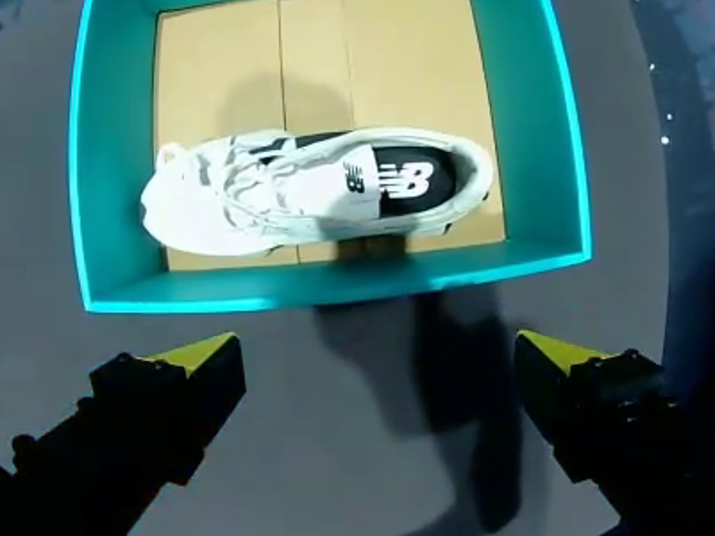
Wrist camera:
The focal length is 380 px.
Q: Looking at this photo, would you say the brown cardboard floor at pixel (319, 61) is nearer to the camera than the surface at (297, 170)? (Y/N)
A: N
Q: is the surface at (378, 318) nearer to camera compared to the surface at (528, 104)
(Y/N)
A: N
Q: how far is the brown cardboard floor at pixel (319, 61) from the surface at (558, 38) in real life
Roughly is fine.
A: 228 mm
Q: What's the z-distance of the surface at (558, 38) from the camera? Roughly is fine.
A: 214 mm
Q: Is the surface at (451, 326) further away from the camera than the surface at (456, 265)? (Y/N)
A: Y
